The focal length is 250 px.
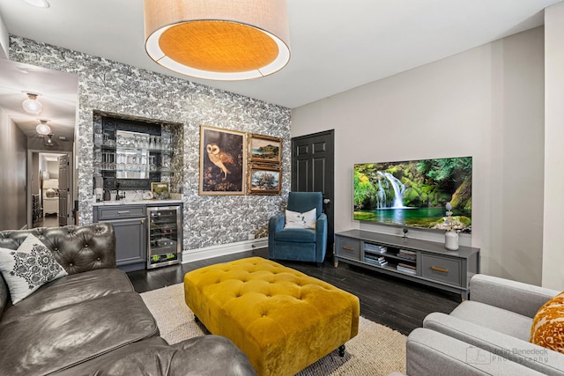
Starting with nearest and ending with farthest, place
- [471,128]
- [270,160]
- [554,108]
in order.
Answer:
[554,108]
[471,128]
[270,160]

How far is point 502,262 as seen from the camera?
106 inches

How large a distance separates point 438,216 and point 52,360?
350 centimetres

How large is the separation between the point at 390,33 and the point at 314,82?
55.8 inches

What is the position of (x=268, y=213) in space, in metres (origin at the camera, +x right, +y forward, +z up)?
(-0.27, 4.90, -0.50)

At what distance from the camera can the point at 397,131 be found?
11.7 feet

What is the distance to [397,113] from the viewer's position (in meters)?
3.57

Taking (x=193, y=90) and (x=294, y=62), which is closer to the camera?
(x=294, y=62)

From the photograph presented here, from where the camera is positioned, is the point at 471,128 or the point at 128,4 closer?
the point at 128,4

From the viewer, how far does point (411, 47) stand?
2.91m

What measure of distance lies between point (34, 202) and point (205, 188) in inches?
79.2

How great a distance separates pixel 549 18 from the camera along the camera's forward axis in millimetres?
2207

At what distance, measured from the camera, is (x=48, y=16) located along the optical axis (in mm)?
2410

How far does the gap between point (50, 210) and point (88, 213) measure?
394mm

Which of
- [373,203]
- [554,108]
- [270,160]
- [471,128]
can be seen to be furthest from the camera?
[270,160]

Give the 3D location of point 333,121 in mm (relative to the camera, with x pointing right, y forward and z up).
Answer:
(916, 4445, 1174)

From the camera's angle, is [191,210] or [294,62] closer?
[294,62]

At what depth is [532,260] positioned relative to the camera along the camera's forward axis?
251 centimetres

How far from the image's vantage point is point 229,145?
434 centimetres

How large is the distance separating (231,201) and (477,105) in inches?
145

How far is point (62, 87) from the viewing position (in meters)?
2.70

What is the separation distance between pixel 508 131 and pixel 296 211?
114 inches

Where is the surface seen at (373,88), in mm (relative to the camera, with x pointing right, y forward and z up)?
(1400, 3842, 1529)
